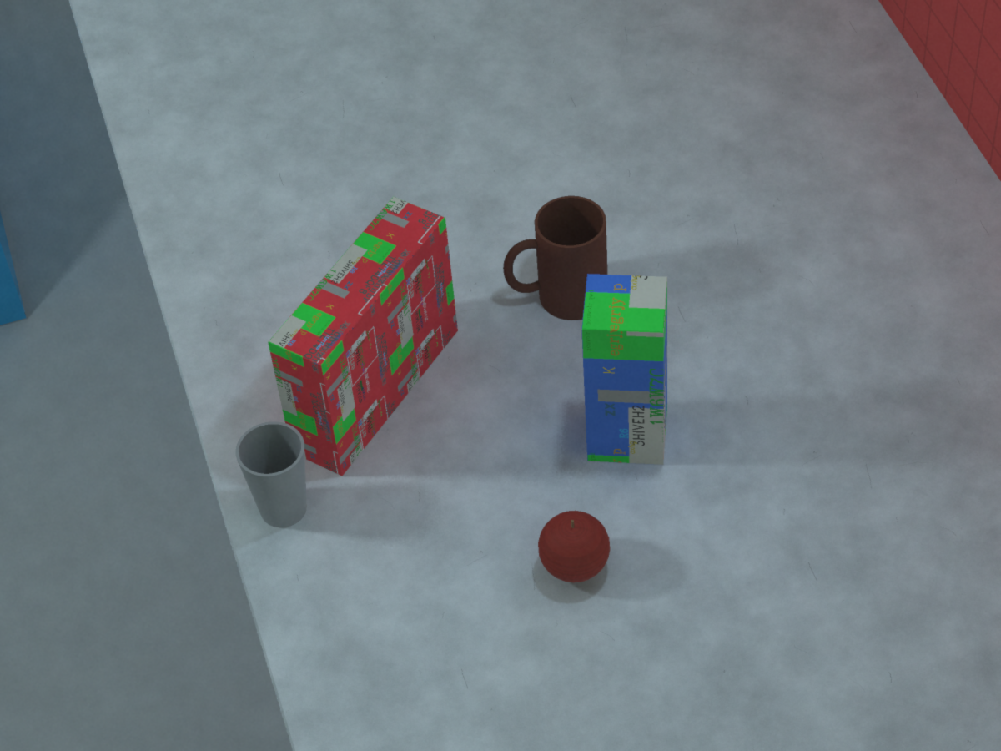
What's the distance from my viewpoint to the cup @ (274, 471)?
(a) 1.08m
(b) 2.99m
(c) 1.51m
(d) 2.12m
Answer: d
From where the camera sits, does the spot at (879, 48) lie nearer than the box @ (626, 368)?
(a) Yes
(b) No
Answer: b
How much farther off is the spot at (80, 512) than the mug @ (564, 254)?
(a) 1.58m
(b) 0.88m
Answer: b
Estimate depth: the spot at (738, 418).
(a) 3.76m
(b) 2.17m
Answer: b
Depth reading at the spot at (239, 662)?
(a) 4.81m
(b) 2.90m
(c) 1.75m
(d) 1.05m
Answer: b
